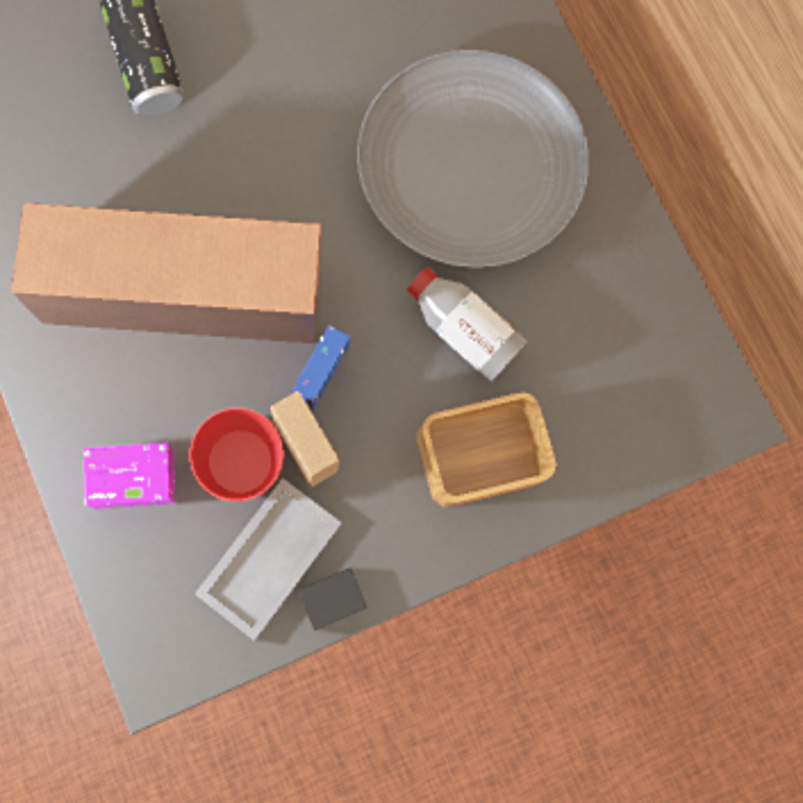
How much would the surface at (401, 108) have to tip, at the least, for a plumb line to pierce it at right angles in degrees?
~28°

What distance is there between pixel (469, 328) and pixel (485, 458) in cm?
~12.1 cm

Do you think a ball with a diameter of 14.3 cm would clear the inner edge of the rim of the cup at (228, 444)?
nope

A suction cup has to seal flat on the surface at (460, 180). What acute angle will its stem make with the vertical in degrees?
~0°

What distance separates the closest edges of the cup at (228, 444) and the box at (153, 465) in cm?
~2.1 cm

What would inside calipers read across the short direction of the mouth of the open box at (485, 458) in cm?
~7.0 cm

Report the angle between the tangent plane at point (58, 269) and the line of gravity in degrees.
~90°

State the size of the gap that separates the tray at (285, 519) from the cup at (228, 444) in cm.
~0.6 cm

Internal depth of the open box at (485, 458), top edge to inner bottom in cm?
~4.9 cm

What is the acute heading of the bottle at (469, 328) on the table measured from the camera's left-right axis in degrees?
~43°

